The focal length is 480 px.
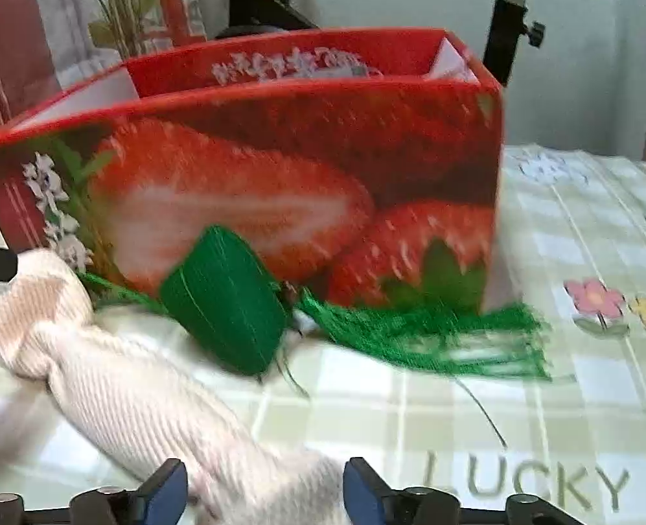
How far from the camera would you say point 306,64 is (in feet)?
1.336

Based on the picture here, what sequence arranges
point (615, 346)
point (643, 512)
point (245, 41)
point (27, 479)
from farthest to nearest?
point (245, 41)
point (615, 346)
point (27, 479)
point (643, 512)

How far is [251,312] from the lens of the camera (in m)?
0.225

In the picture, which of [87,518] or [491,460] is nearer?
[87,518]

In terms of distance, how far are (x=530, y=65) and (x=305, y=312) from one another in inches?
44.46

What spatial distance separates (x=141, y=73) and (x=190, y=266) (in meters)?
0.298

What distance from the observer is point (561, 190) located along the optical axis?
1.282 feet

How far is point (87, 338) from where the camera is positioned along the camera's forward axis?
0.755 feet

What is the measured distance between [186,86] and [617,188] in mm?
416

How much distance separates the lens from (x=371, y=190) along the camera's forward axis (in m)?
0.226

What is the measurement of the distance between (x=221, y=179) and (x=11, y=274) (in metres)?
0.130

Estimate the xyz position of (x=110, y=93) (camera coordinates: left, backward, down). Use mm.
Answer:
(187, -397, -164)

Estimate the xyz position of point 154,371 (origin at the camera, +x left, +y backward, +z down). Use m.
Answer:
(0.076, -0.206, 0.048)

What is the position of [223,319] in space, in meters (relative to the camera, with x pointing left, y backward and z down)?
(0.046, -0.222, 0.026)

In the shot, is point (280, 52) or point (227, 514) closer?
point (227, 514)

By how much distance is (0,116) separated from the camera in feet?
2.002

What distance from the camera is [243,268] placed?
0.225m

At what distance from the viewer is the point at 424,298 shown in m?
0.255

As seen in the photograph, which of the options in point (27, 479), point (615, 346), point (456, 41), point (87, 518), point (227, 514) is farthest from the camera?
point (456, 41)

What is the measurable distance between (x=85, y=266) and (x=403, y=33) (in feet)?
1.022

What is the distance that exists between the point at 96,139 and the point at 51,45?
0.625 metres

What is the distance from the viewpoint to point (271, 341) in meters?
0.232
